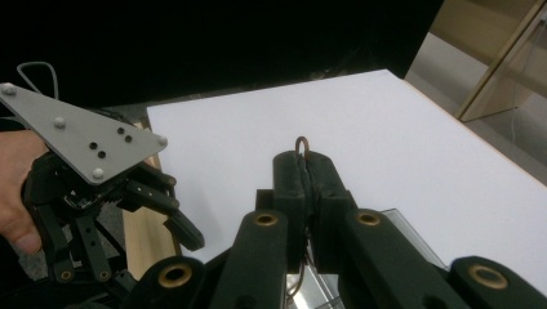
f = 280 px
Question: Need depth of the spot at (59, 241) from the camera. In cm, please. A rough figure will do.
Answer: Maybe 18 centimetres.

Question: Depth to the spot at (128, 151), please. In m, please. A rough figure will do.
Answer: Estimated at 0.18 metres.

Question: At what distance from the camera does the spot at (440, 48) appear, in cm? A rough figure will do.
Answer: 235 centimetres or so.

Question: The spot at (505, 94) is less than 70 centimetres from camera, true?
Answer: no

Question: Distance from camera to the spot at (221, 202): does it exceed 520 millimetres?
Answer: no

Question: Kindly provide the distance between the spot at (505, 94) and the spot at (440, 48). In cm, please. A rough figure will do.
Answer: Roughly 92 centimetres.

